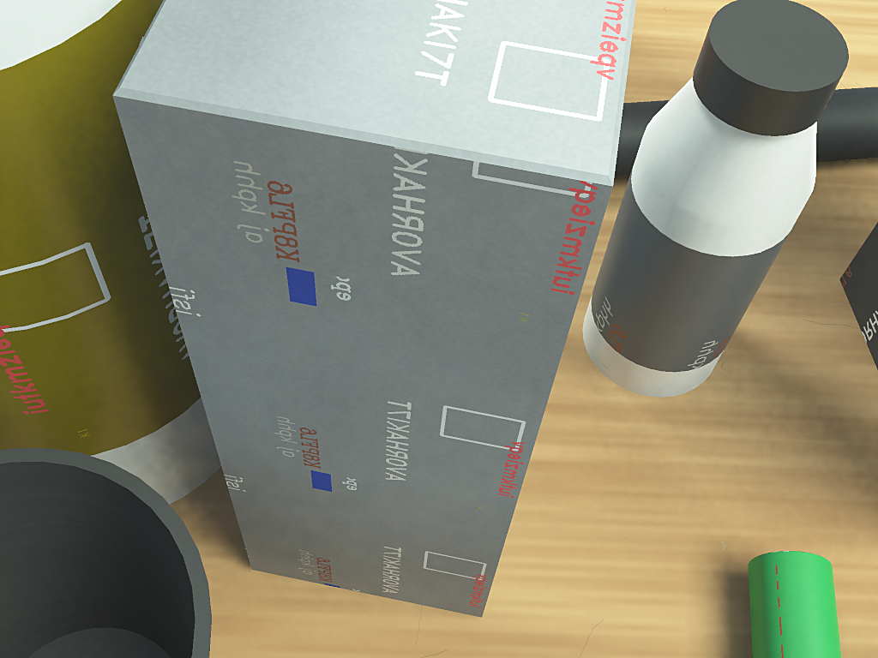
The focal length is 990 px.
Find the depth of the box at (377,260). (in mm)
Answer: about 139 millimetres
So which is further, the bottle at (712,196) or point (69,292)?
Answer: the bottle at (712,196)
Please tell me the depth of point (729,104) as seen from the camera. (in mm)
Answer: about 214 millimetres
